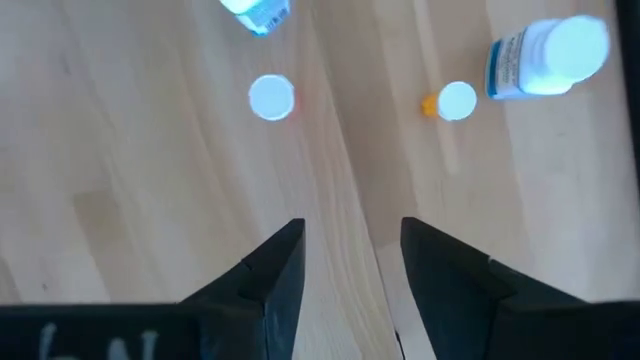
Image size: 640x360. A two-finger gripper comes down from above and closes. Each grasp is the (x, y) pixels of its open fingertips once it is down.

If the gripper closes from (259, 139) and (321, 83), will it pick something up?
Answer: Yes

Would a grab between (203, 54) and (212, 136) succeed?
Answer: No

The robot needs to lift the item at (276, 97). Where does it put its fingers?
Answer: [[245, 101], [314, 102]]

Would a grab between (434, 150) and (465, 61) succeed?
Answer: Yes

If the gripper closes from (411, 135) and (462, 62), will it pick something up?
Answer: Yes

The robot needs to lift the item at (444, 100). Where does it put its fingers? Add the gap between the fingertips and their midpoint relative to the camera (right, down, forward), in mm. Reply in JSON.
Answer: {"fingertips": [[437, 75], [448, 133]], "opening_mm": 47, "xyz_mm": [101, -59, 259]}

